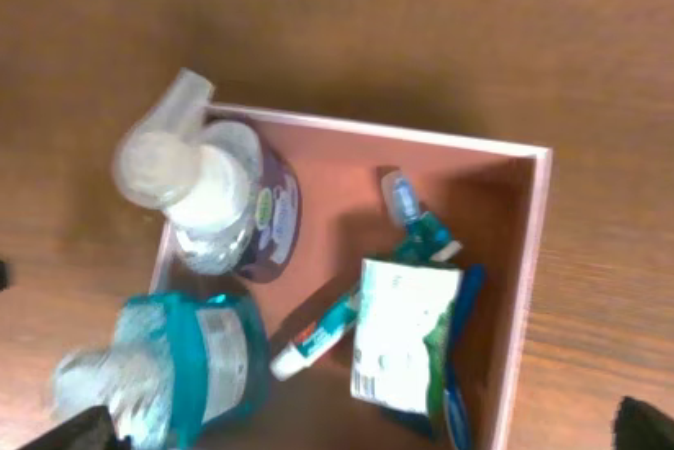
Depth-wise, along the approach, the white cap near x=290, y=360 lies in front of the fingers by 21.2cm.
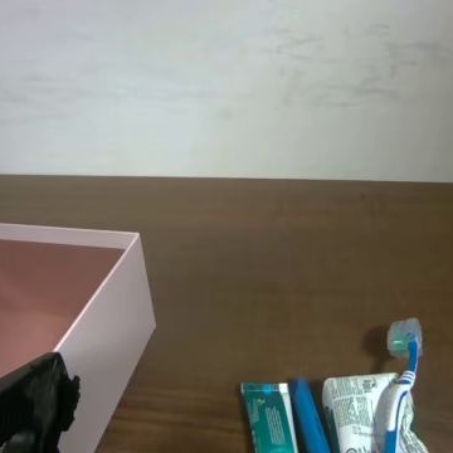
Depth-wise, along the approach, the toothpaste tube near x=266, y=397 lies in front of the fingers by 13.1cm.
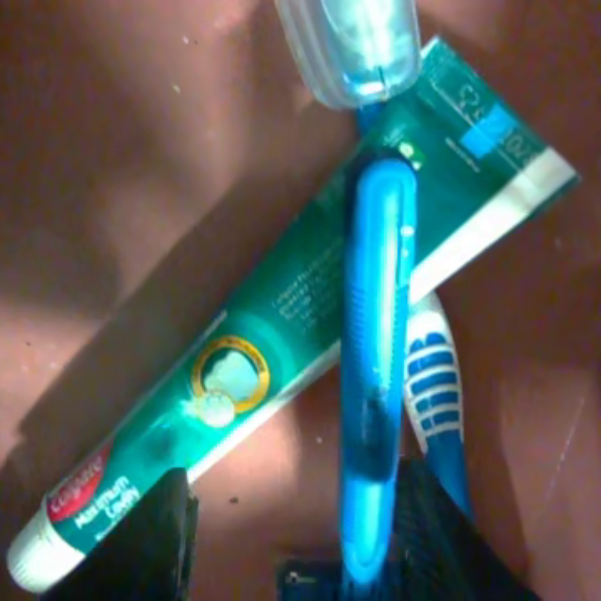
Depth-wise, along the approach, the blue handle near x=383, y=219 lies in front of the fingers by 1.3cm.
